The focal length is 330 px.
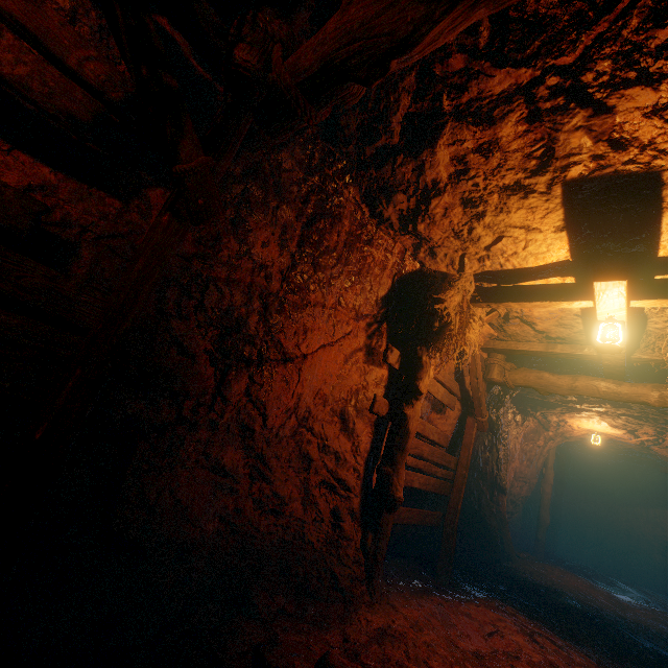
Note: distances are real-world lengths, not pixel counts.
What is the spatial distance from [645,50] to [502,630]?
595 centimetres

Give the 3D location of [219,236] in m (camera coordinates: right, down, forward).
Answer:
(-1.00, -0.85, 2.92)

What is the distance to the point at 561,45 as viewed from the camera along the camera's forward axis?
2.08 m

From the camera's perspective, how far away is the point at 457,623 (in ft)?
14.1

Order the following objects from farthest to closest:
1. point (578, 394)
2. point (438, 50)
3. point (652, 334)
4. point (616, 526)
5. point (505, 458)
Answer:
point (616, 526), point (505, 458), point (578, 394), point (652, 334), point (438, 50)

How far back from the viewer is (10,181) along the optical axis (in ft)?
6.47

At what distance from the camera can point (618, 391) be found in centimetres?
543

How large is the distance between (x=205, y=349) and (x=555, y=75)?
329cm

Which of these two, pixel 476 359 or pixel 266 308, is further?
pixel 476 359

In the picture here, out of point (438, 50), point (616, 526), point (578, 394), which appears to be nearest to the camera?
point (438, 50)

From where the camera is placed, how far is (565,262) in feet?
13.7

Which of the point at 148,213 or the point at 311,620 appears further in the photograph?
the point at 311,620

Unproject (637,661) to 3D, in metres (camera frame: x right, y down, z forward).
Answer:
(4.72, 5.10, 5.20)

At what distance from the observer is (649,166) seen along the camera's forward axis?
2.67 m

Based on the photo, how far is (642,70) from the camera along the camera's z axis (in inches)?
82.1

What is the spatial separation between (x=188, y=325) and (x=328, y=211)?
6.87ft

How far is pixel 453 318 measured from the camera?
4719 millimetres

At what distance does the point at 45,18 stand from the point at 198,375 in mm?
2355

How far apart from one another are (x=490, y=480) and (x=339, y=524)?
6.51 m

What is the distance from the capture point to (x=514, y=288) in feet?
15.2

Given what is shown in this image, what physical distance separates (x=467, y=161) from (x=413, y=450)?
4006 mm

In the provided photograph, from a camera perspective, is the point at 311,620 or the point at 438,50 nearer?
the point at 438,50

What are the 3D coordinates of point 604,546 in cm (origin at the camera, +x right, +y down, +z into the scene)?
(1170, 917, 1442)
